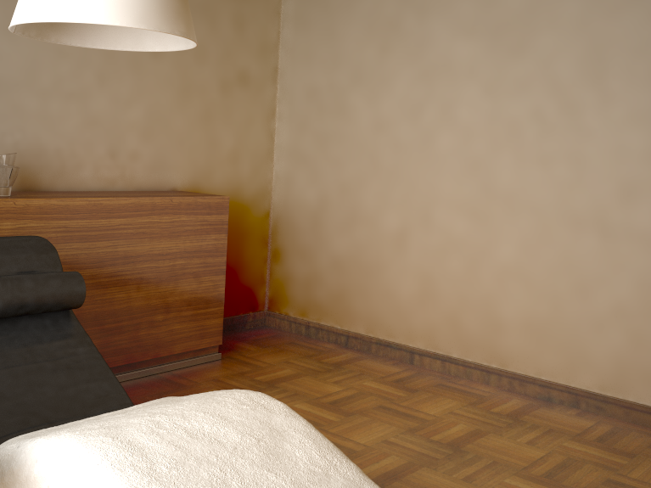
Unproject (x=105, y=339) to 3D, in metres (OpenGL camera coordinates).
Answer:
(-1.04, -0.45, -3.58)

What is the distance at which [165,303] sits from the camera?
3825 millimetres

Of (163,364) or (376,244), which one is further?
(376,244)

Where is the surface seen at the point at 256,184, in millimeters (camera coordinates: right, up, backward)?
(-446, 385, -4835)

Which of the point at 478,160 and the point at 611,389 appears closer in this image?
the point at 611,389

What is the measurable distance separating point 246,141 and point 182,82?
62cm

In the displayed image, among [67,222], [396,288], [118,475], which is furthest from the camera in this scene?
[396,288]

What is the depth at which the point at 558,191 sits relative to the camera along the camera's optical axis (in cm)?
371

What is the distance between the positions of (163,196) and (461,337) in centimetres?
175

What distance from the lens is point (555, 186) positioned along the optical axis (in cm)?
372

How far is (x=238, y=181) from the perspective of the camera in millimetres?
4705

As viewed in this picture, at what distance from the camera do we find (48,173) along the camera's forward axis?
146 inches

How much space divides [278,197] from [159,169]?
0.95 m

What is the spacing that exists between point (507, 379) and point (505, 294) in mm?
430

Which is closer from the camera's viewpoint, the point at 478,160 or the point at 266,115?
the point at 478,160

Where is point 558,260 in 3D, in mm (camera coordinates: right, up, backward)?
(1137, -74, -3738)

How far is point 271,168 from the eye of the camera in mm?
4919

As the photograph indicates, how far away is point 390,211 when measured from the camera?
14.3 feet

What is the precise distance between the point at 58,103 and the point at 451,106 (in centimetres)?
206

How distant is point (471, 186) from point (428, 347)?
0.93m

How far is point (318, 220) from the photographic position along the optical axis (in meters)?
4.71

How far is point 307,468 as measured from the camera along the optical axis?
178 cm

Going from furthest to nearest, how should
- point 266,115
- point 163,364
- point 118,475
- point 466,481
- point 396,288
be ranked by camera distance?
point 266,115, point 396,288, point 163,364, point 466,481, point 118,475
